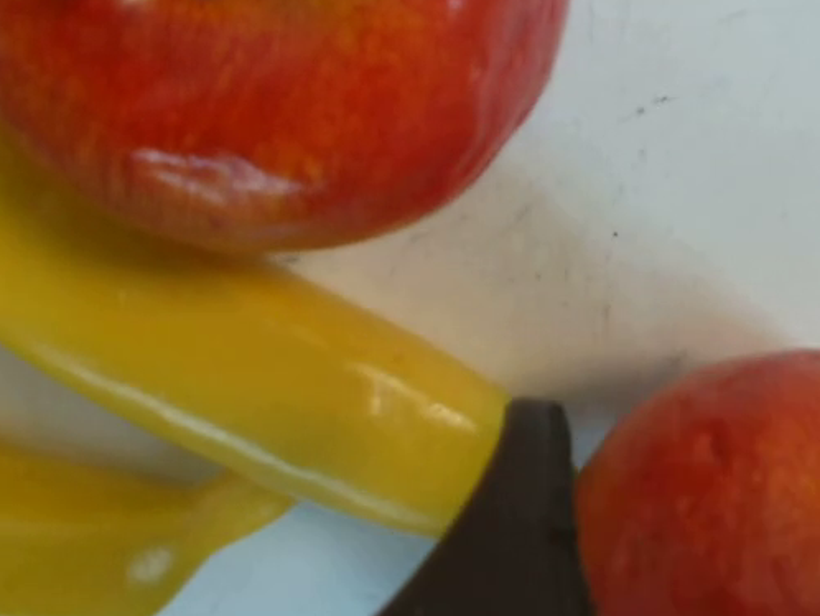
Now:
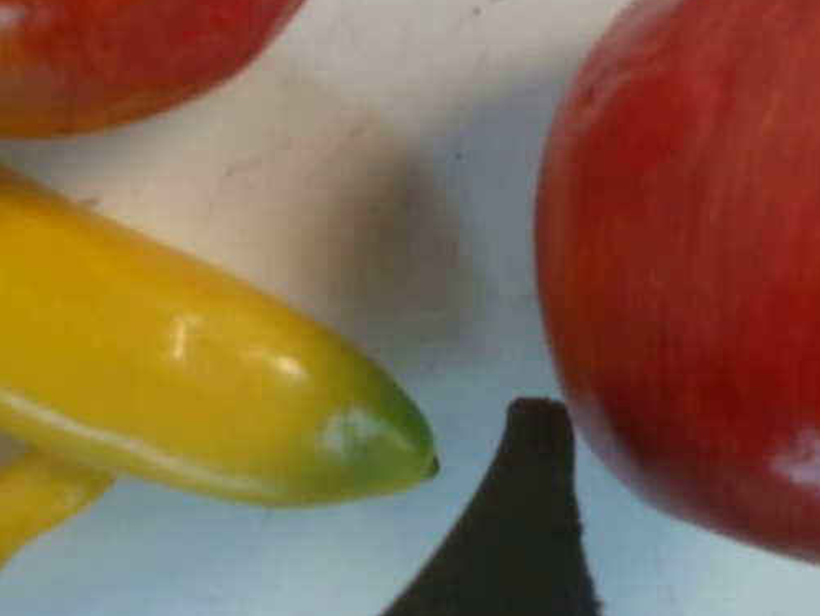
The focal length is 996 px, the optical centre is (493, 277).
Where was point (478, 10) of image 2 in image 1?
[642, 110]
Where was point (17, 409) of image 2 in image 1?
[243, 451]
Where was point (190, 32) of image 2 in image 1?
[428, 192]
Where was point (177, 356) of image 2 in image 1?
[374, 413]
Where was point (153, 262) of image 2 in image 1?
[355, 330]
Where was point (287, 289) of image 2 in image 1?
[454, 339]
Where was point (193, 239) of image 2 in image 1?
[376, 293]
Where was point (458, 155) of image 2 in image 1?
[614, 234]
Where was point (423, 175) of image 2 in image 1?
[582, 249]
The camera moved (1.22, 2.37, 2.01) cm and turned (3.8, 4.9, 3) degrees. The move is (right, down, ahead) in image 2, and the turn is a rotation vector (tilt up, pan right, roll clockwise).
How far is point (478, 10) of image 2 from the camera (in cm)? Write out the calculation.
Same point in image 1: (642, 110)
Lens distortion: small
Without the rotation = (642, 110) rotated by (-3.8, -4.9, -3) degrees = (548, 173)
Parallax in y = 173 - 10 = 163 px
Pixels from centre = 173 - 277 = -104 px
Depth = (focal length × move down - pixels from centre × move ahead) / parallax = (996 × 2.37 - (-104) × 2.01) / 163 = (2360.52 - (-209.04)) / 163 = 2569.56 / 163 = 15.8 cm
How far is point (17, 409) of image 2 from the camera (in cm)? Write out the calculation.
Same point in image 1: (243, 451)
Lens distortion: small
Without the rotation = (243, 451) rotated by (-3.8, -4.9, -3) degrees = (158, 541)
Parallax in x = 158 - 17 = 141 px
Pixels from centre = 158 - 493 = -335 px
Depth = (focal length × move right - pixels from centre × move ahead) / parallax = (996 × 1.22 - (-335) × 2.01) / 141 = (1215.12 - (-673.35)) / 141 = 1888.47 / 141 = 13.4 cm
